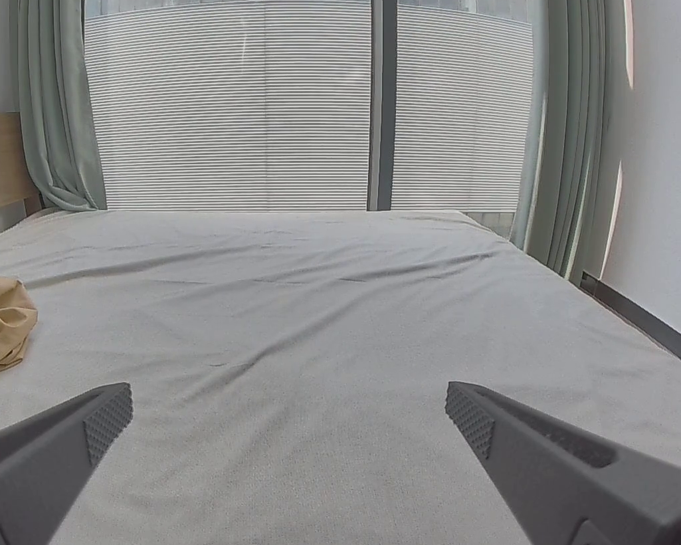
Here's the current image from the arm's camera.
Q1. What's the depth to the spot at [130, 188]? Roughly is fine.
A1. 5 feet

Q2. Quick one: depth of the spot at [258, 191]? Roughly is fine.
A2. 5 feet

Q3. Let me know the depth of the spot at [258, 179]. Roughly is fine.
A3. 5 feet

